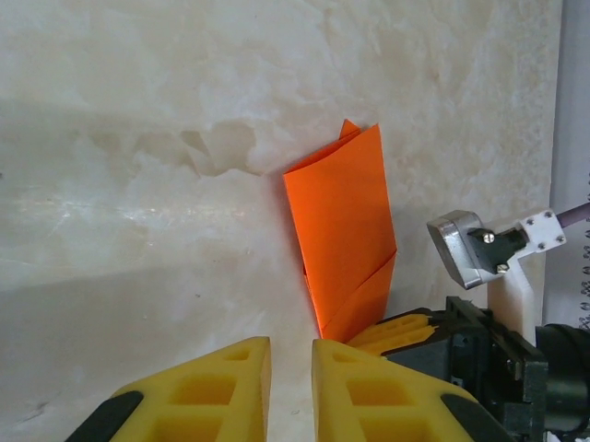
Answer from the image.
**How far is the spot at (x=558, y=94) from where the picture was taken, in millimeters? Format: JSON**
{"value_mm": 601}

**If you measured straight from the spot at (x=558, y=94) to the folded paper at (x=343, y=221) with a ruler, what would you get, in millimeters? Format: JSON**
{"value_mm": 601}

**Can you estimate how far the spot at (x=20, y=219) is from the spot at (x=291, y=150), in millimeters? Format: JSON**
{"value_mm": 128}

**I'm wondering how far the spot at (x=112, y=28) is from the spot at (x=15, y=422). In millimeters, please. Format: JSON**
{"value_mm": 147}

